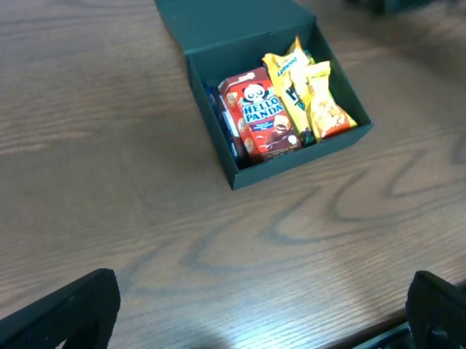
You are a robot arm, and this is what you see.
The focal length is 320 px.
Of the gripper's left or right sides in the wrist camera view, which one lacks the lid?
Right
If we want the lid and the yellow packet located at x=330, y=119 less likely to touch, which way should the lid be nudged sideways in the picture, left or right?
Left
Scanning the image from right to left, would you reach the yellow packet located at x=330, y=119 before or after the gripper?
Before
Turn the image a quarter turn anticlockwise: which of the lid or the yellow packet located at x=330, y=119 is then nearer the left-hand edge?
The lid
